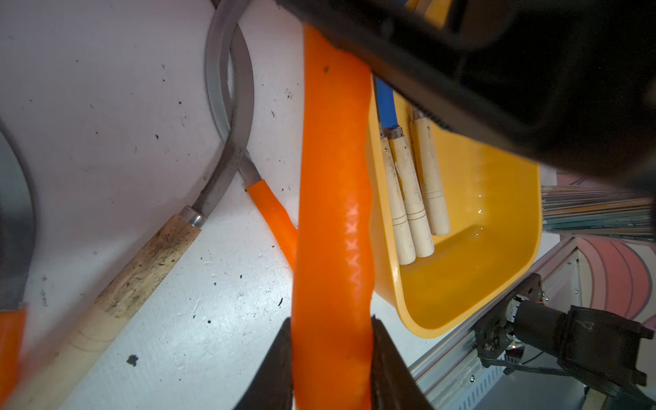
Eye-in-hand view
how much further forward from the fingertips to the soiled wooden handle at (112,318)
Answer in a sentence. For the fingertips to be even with the soiled wooden handle at (112,318), the arm must advance 3.1 cm.
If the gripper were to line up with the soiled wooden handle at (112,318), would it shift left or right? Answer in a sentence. To reach the soiled wooden handle at (112,318), the hand has to go left.
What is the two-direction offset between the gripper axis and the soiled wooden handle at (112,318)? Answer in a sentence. To line the gripper up with the soiled wooden handle at (112,318) in its own frame, it should move 12.9 cm left and 3.2 cm down.
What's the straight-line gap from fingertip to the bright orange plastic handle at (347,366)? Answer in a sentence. Distance from the claw tips to the bright orange plastic handle at (347,366) is estimated at 2.2 cm.
